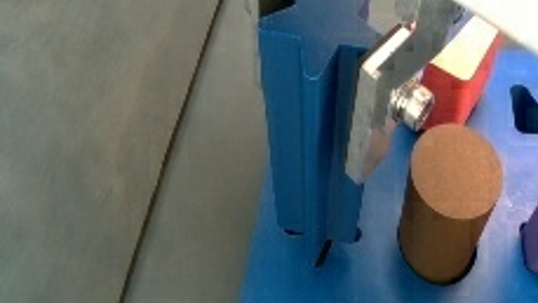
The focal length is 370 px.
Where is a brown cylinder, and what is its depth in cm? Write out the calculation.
Position in the image: (454, 177)
Edges: (404, 196), (490, 212)
Size in the image = sqrt((490 - 404)^2 + (212 - 196)^2) = 87 px
Actual size: about 3.8 cm
Depth = focal length * actual size / size in the image = 370 * 3.8 / 87 = 16.2 cm
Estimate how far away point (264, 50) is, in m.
0.13
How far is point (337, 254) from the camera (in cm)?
21.2
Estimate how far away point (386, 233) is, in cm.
21.4
